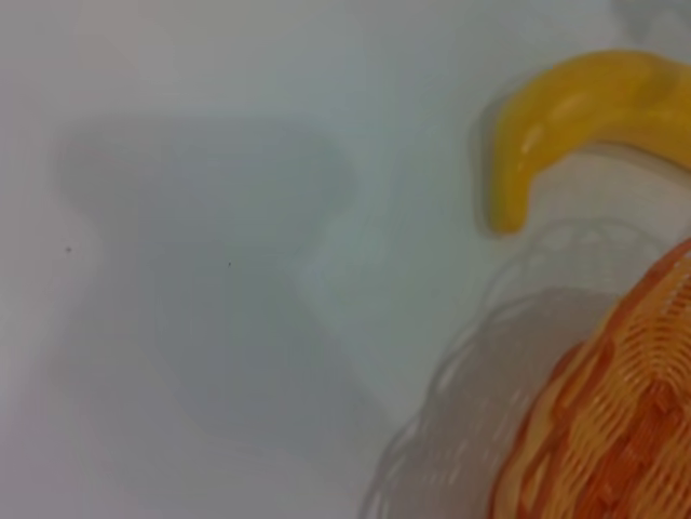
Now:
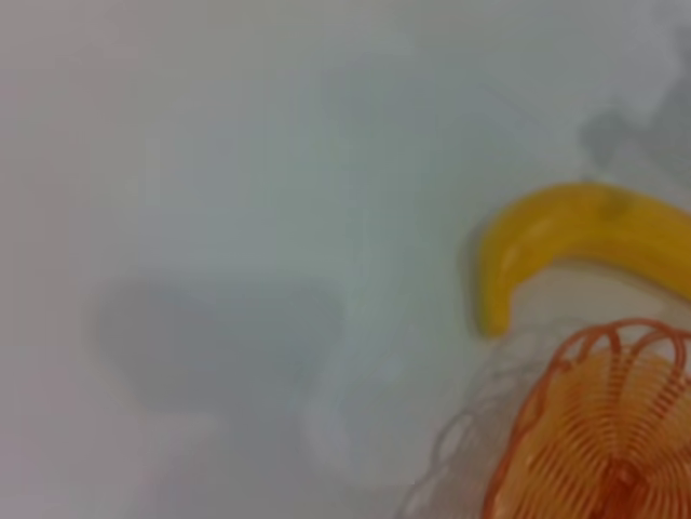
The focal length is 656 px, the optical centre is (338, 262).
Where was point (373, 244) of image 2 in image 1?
[367, 125]
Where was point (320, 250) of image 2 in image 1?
[303, 132]
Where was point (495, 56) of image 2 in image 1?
out of view
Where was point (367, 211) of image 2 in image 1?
[361, 83]
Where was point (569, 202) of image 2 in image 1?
[606, 74]
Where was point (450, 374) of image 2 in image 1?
[456, 281]
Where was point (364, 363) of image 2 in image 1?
[356, 269]
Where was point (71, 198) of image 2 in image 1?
out of view
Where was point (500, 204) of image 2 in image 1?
[519, 76]
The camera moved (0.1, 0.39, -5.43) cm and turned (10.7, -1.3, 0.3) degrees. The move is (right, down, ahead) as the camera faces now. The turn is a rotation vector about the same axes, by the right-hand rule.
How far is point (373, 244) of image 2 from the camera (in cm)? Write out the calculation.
In image 1: (367, 125)
Lens distortion: small
With the camera's turn undone = (367, 125) rotated by (-10.7, 1.3, -0.3) degrees = (381, 249)
Disparity in x = 381 - 373 = 8 px, too small to triangulate
Estimated depth: about 36.2 cm
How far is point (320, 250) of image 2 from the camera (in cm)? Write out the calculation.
In image 1: (303, 132)
Lens distortion: small
With the camera's turn undone = (303, 132) rotated by (-10.7, 1.3, -0.3) degrees = (318, 256)
Disparity in y = 256 - 250 = 6 px, too small to triangulate
Estimated depth: about 35.2 cm
